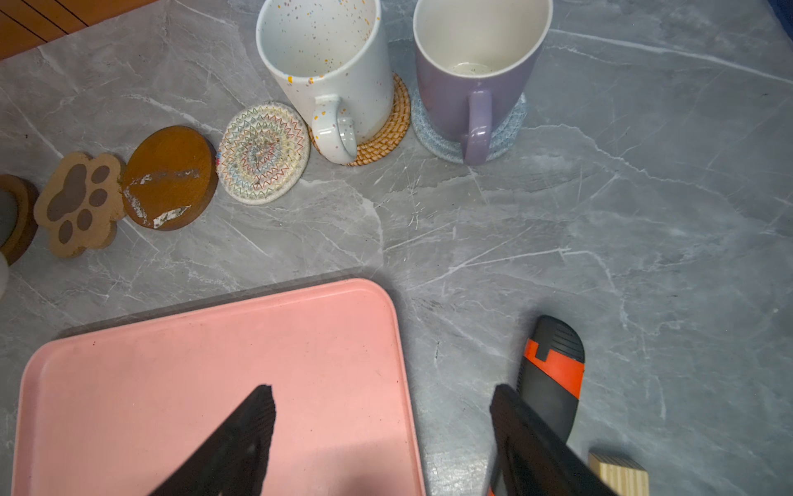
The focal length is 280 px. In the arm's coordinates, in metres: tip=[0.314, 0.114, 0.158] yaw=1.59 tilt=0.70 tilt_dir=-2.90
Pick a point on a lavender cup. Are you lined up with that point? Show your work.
Lavender cup: pixel (477, 82)
Spot straight below the gripper: (416, 341)
Offset right in the image ~ 0.049 m
Offset up in the image ~ 0.154 m
Image right, in the arm's axes = (cos(yaw), sin(yaw)) = (cos(1.59), sin(1.59)) = (-0.019, 1.000)
Image up, in the arm's axes = (-sin(yaw), cos(yaw)) = (-1.000, -0.019)
Move = offset right * image right + offset up * image up = 0.049 * (-0.019, 1.000) + 0.154 * (-1.000, -0.019) = (-0.155, 0.046) m
New position = tip + move = (0.314, 0.114) + (-0.155, 0.046) = (0.159, 0.160) m
Length of the move = sqrt((-0.155)**2 + 0.046**2) = 0.162 m
Lined up (within 0.02 m)? 0.162 >= 0.02, so no
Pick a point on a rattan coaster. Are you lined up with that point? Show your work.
Rattan coaster: pixel (388, 128)
Spot straight below the gripper: (416, 341)
Offset right in the image ~ -0.020 m
Offset up in the image ~ 0.184 m
Image right, in the arm's axes = (cos(yaw), sin(yaw)) = (cos(1.59), sin(1.59)) = (-0.019, 1.000)
Image up, in the arm's axes = (-sin(yaw), cos(yaw)) = (-1.000, -0.019)
Move = offset right * image right + offset up * image up = -0.020 * (-0.019, 1.000) + 0.184 * (-1.000, -0.019) = (-0.184, -0.023) m
New position = tip + move = (0.314, 0.114) + (-0.184, -0.023) = (0.130, 0.091) m
Length of the move = sqrt((-0.184)**2 + (-0.023)**2) = 0.185 m
Lined up (within 0.02 m)? 0.185 >= 0.02, so no
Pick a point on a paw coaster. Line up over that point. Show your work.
Paw coaster: pixel (79, 201)
Spot straight below the gripper: (416, 341)
Offset right in the image ~ -0.376 m
Offset up in the image ~ 0.137 m
Image right, in the arm's axes = (cos(yaw), sin(yaw)) = (cos(1.59), sin(1.59)) = (-0.019, 1.000)
Image up, in the arm's axes = (-sin(yaw), cos(yaw)) = (-1.000, -0.019)
Move = offset right * image right + offset up * image up = -0.376 * (-0.019, 1.000) + 0.137 * (-1.000, -0.019) = (-0.130, -0.379) m
New position = tip + move = (0.314, 0.114) + (-0.130, -0.379) = (0.184, -0.265) m
Length of the move = sqrt((-0.130)**2 + (-0.379)**2) = 0.401 m
Already lined up (within 0.02 m)? 0.401 >= 0.02, so no
